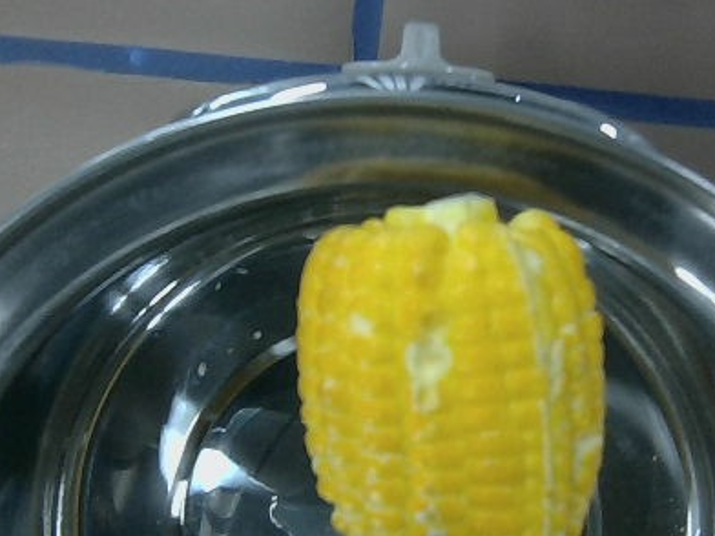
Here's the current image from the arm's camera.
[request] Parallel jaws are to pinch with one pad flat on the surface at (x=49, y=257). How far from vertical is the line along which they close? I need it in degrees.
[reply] 41 deg
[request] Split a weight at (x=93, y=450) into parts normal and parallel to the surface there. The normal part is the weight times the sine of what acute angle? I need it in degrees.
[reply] 25 deg
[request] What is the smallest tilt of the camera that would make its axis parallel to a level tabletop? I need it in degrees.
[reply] 87 deg
